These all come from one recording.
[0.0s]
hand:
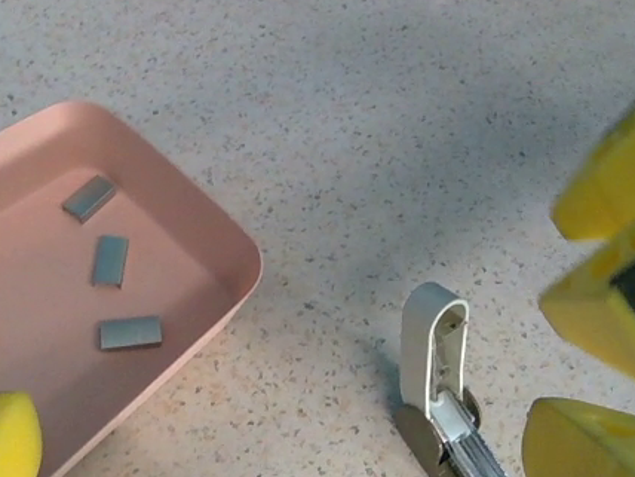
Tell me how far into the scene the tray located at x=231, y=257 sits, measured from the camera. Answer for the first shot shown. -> 262 mm
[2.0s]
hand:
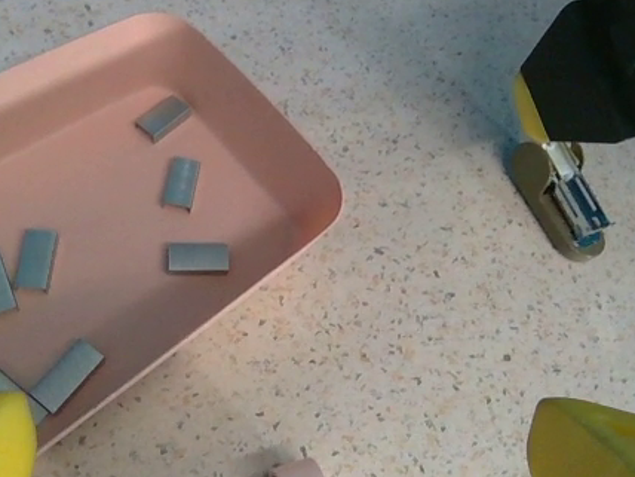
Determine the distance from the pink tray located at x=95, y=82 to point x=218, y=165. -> 67 mm
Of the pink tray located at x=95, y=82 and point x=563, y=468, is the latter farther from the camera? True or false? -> false
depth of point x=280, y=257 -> 259 mm
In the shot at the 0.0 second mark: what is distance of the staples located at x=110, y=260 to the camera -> 263 mm
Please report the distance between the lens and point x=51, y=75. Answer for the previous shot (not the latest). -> 319 mm
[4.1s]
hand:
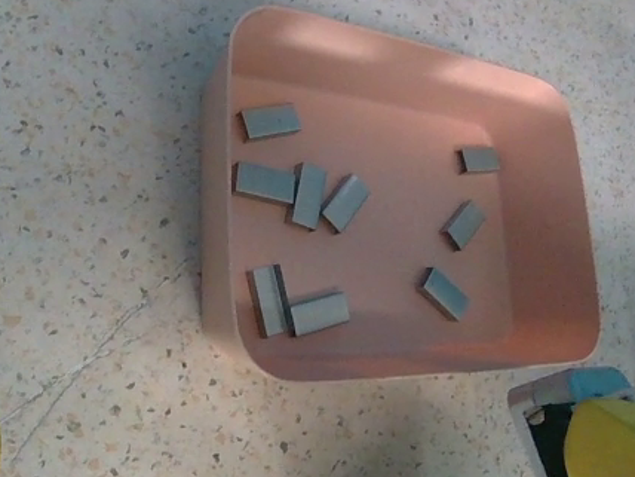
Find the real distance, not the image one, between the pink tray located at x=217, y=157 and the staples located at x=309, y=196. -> 55 mm
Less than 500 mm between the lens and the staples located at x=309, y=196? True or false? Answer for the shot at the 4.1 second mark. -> true
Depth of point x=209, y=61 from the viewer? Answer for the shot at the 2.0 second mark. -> 254 mm
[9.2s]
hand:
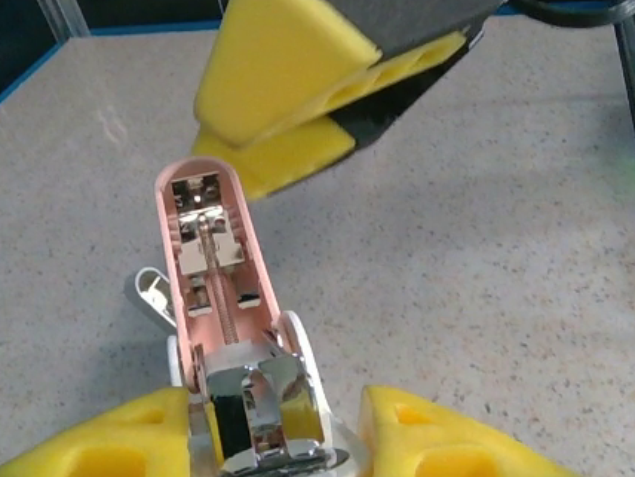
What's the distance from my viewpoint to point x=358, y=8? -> 115 mm
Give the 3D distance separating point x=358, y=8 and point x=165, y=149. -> 478 mm
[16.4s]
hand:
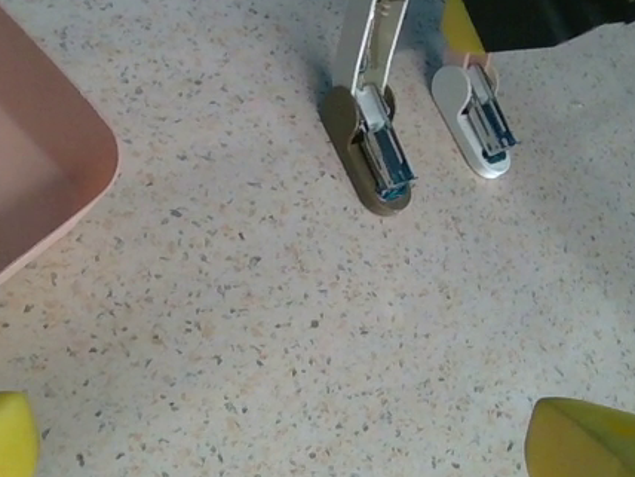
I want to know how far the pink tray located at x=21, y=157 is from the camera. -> 207 mm
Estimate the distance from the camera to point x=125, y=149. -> 231 mm
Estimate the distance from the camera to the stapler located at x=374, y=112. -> 274 mm
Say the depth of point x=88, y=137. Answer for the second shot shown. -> 259 mm
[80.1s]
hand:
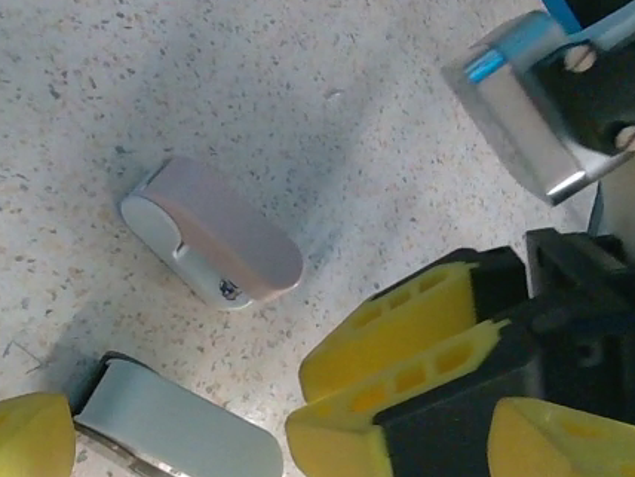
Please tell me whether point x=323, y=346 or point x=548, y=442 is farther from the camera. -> point x=323, y=346
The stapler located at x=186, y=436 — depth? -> 174 mm
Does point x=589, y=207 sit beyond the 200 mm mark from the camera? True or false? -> true
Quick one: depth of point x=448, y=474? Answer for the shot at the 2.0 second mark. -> 240 mm
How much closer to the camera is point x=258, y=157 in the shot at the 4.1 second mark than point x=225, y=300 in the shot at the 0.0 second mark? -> 37 mm
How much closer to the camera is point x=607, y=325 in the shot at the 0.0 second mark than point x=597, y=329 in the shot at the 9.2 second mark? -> 209 mm
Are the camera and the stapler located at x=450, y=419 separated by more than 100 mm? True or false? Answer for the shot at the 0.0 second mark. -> true
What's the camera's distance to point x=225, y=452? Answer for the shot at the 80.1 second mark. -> 175 mm
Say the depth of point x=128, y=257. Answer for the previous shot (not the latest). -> 217 mm
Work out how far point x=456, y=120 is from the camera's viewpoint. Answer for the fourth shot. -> 525 mm
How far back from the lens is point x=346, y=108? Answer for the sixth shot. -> 308 mm
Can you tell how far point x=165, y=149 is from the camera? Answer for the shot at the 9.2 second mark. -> 564 mm
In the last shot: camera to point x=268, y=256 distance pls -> 215 mm
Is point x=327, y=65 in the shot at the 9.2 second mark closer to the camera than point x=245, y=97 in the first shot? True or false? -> true
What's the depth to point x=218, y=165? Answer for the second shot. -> 271 mm
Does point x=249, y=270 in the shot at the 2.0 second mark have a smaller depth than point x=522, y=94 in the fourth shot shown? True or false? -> true
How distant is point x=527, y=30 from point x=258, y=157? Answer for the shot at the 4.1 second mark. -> 213 mm
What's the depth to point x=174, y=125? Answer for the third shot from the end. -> 593 mm
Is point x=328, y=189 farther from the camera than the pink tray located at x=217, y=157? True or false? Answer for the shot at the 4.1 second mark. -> true
